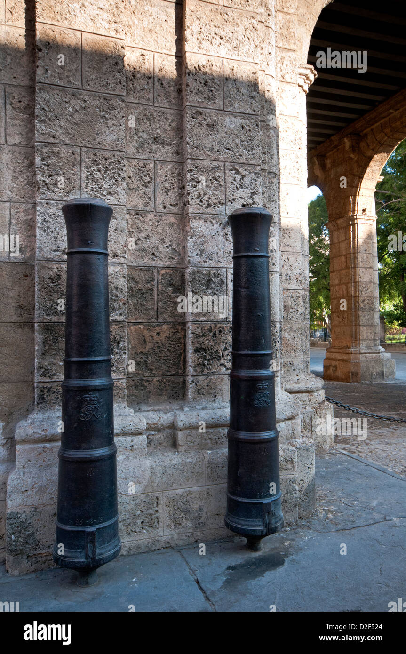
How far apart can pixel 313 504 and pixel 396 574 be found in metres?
0.87

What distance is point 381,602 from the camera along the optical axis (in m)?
2.16

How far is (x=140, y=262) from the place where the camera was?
10.1 feet

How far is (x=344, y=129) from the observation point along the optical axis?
1099 centimetres

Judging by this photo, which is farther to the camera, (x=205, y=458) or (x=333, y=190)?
(x=333, y=190)

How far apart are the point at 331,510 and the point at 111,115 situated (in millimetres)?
3139

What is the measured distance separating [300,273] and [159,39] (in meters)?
2.56

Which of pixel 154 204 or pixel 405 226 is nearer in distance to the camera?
pixel 154 204

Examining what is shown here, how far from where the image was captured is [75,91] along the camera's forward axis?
111 inches

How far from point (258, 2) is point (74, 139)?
1736 mm

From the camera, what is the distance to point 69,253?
90.3 inches

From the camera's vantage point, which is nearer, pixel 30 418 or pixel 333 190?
pixel 30 418

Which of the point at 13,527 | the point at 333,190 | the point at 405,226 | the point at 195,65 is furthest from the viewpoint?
the point at 405,226

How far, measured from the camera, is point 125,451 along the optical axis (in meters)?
2.79

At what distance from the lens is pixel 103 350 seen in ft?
7.52

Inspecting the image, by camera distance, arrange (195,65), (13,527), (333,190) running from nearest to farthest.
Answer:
(13,527) → (195,65) → (333,190)

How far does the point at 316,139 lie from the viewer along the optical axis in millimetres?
11570

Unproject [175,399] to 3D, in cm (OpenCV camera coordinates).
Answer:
(-19, 51, 316)

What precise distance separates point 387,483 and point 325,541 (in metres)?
1.31

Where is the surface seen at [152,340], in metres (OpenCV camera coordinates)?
(-0.35, 0.09, 3.11)

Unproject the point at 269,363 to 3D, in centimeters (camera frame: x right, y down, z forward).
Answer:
(39, 22, 263)

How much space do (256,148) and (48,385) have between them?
7.11 ft

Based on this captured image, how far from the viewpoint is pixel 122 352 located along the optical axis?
2.89 meters
